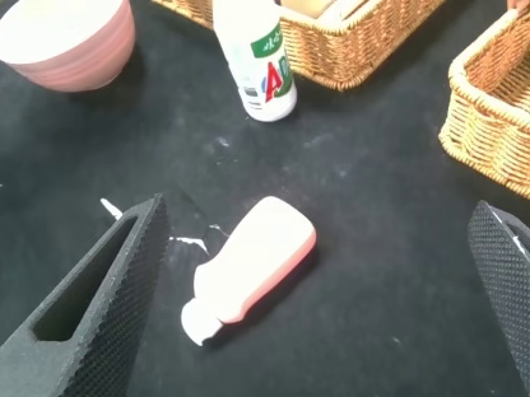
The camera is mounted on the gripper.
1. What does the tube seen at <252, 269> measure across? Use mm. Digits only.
45
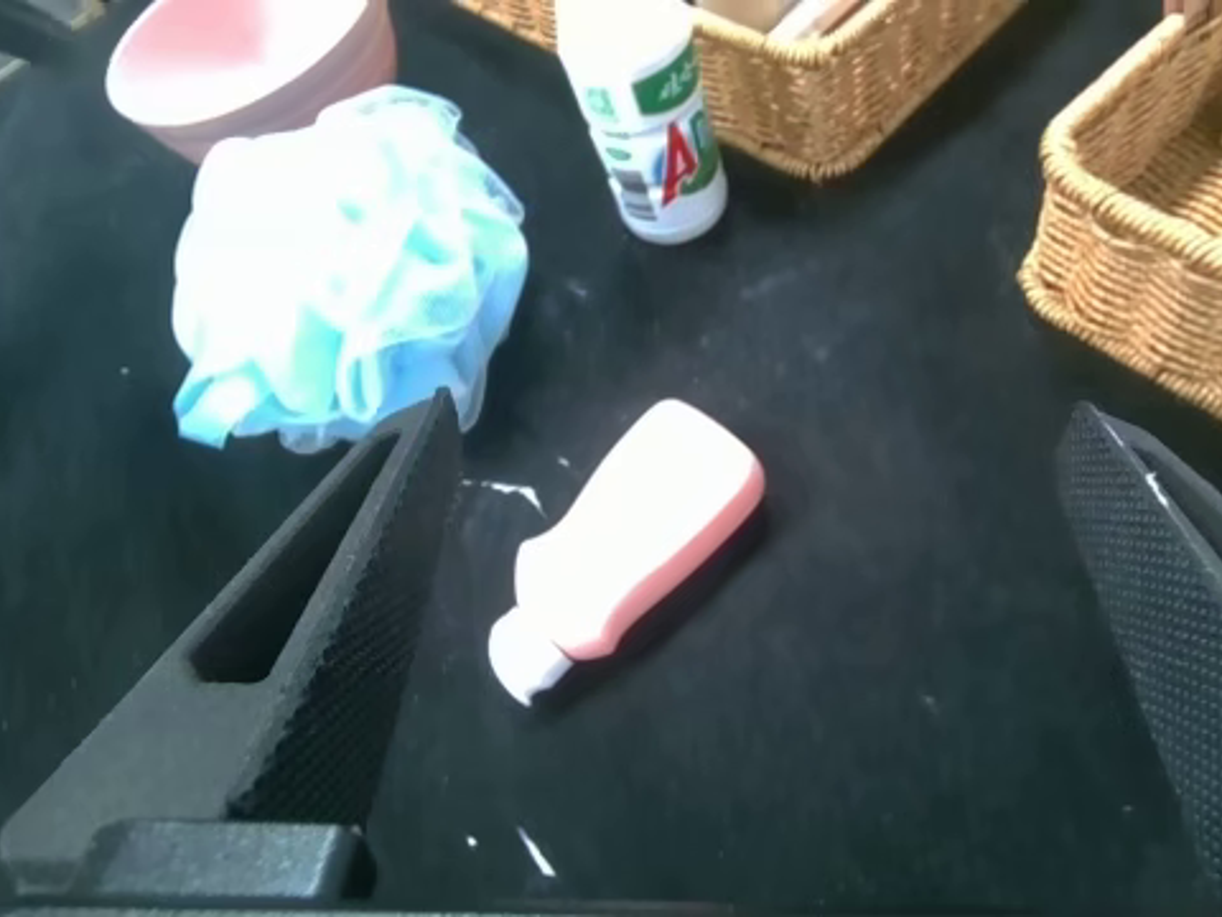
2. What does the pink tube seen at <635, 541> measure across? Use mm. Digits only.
44
